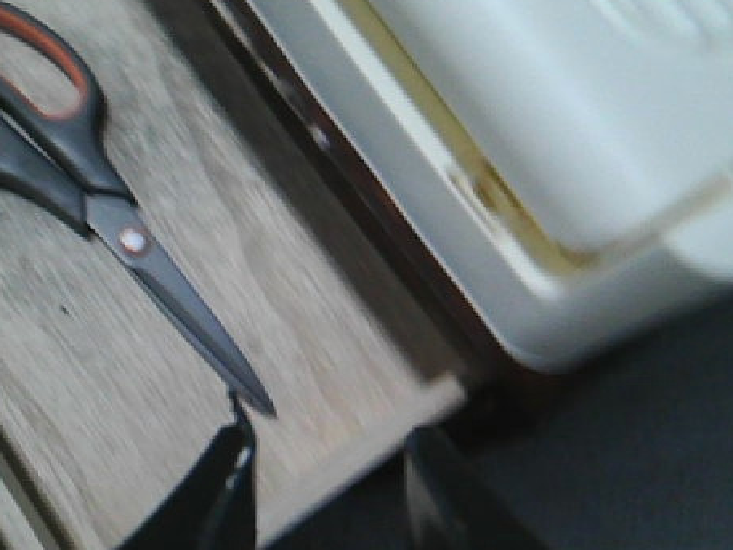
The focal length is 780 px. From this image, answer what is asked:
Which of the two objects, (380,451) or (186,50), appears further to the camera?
(186,50)

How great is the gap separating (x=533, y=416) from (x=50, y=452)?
0.164 metres

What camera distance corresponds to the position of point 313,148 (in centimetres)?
32.0

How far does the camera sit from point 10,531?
246 millimetres

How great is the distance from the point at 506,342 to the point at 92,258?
0.157m

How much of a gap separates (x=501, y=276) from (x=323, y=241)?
121 mm

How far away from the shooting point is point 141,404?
10.63 inches

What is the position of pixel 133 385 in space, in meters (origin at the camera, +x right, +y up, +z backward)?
(-0.081, -0.038, -0.271)

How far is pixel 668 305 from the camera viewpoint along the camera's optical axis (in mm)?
180

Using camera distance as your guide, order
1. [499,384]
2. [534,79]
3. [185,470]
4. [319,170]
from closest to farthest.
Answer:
[534,79] < [185,470] < [499,384] < [319,170]

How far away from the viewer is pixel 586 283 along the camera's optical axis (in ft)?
0.609

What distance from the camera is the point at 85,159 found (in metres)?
0.285

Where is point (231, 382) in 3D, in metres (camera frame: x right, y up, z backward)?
(-0.048, -0.038, -0.277)

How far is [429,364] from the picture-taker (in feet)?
0.974

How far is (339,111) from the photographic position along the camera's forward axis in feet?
0.721

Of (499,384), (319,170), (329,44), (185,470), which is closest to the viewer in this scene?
(329,44)

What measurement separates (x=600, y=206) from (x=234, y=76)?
7.57 inches

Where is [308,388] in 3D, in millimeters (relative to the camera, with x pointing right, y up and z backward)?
(-21, -41, -284)

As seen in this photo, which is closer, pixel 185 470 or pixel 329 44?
pixel 329 44

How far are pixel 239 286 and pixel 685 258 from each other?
0.555 ft

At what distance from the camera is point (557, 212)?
0.183m

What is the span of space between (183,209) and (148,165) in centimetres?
2.2

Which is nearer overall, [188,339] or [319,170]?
[188,339]
